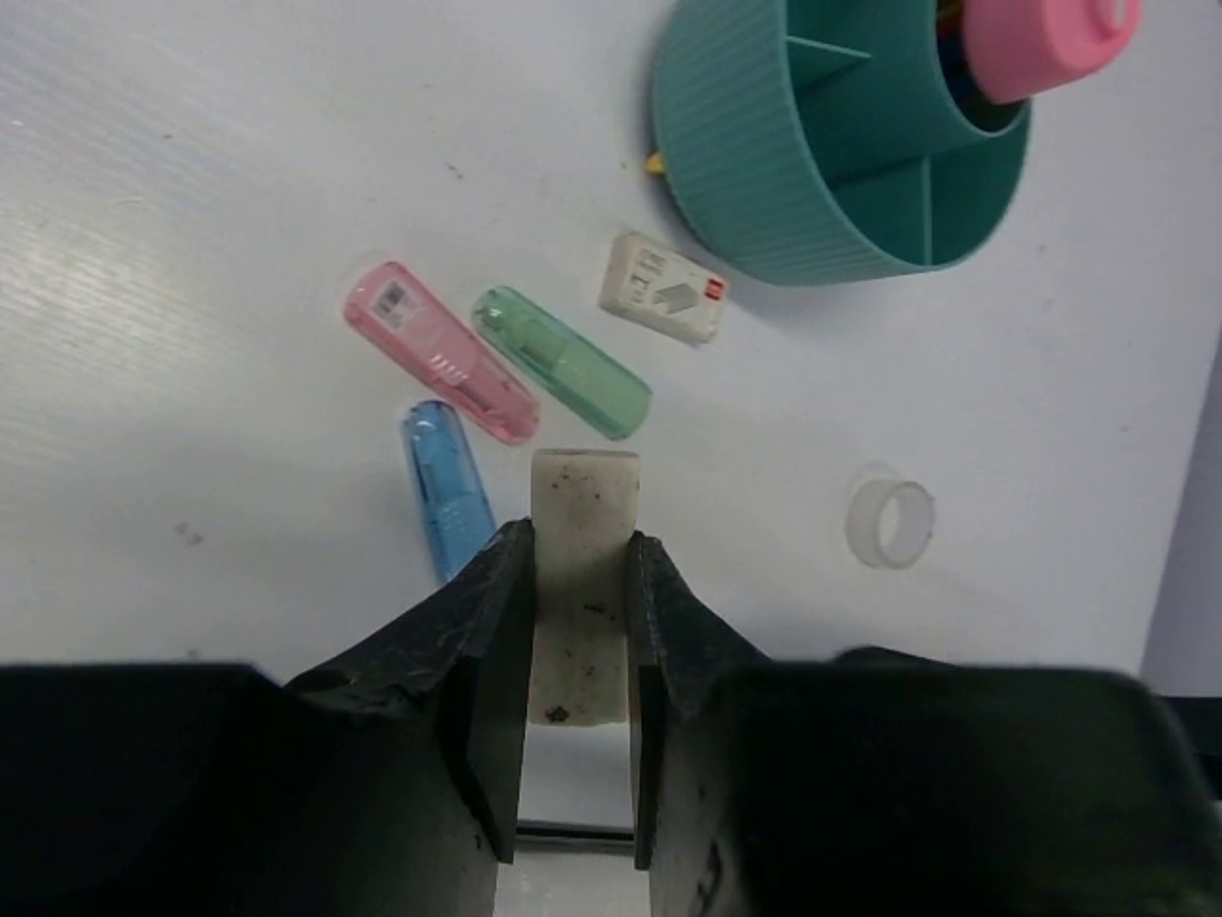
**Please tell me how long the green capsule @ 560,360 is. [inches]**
3.3 in

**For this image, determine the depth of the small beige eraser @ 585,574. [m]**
0.144 m

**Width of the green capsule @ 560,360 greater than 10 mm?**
yes

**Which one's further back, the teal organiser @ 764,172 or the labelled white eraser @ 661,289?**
the labelled white eraser

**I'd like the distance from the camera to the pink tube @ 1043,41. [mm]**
226 mm

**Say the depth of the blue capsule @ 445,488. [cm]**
27.8 cm

